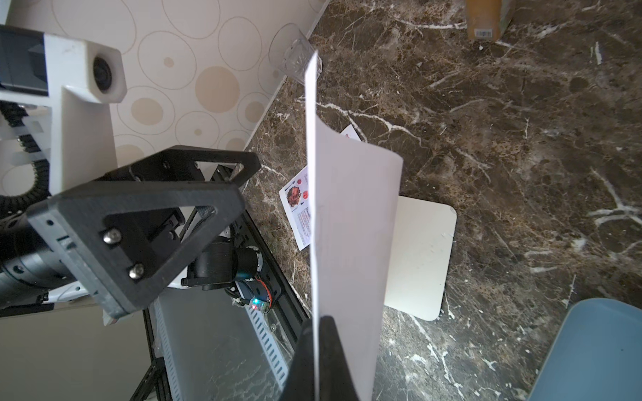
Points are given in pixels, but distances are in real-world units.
The spot at pixel column 269, row 303 is how far from the spot at pixel column 284, row 134? Answer in a sentence. Answer: As the crow flies, the spot at pixel column 284, row 134 to the spot at pixel column 269, row 303 is 34.4cm.
What's the camera depth reading for the spot at pixel column 258, row 211? Answer in a sentence. Answer: The camera is separated from the spot at pixel column 258, row 211 by 56.1cm.
depth of the spot at pixel column 284, row 134
Answer in a sentence. Answer: The camera sees the spot at pixel column 284, row 134 at a depth of 54.9cm.
Please tell me the depth of the spot at pixel column 269, row 303 as seen from the camera. Answer in a sentence. Answer: In this image, the depth of the spot at pixel column 269, row 303 is roughly 47.5cm.
Please determine how far apart the spot at pixel column 157, row 375 and the spot at pixel column 241, row 43 are. Answer in a sentence. Answer: The real-world distance between the spot at pixel column 157, row 375 and the spot at pixel column 241, row 43 is approximately 88.2cm.
